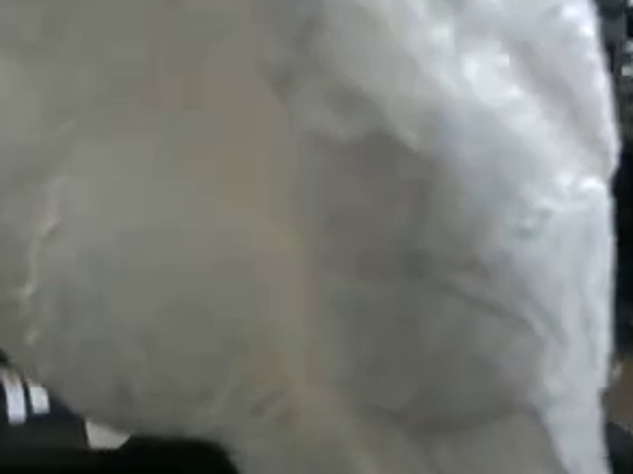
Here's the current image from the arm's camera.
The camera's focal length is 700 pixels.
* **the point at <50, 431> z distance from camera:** 59cm.
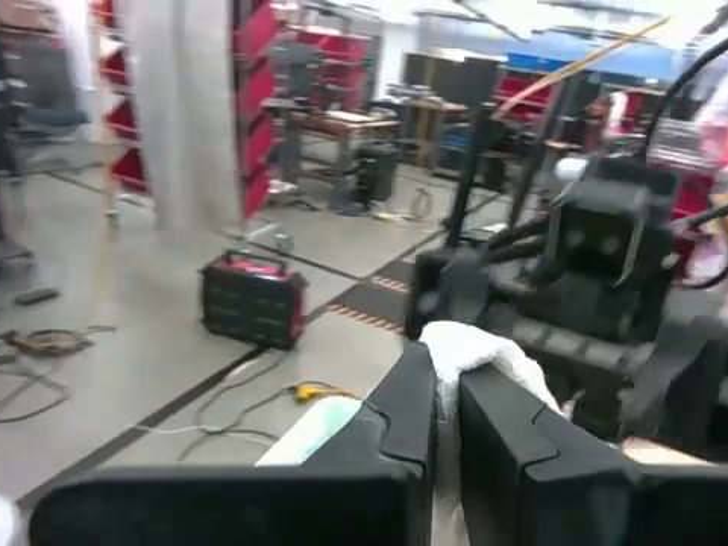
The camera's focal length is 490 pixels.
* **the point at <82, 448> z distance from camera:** 187cm.
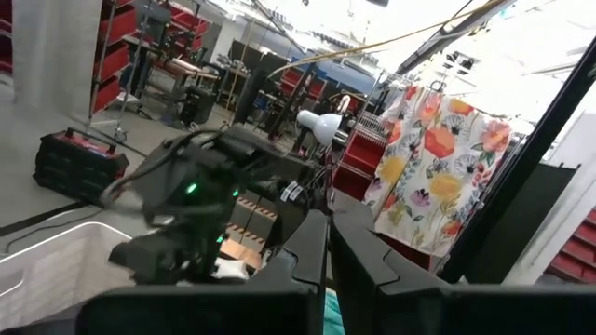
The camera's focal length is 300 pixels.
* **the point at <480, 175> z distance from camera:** 251cm.
